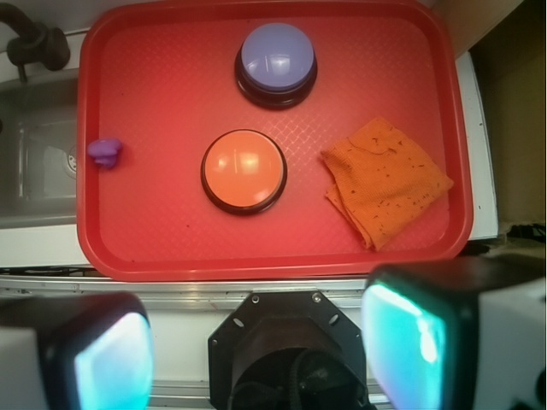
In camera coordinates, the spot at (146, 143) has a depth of 301 mm.
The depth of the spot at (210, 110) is 305 mm.
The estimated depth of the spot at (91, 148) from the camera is 278 mm.
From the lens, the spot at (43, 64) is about 305 mm away.
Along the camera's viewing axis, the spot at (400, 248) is 298 mm out.
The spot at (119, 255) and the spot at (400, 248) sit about 300 mm from each other.
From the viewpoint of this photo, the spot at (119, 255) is 294 mm away.
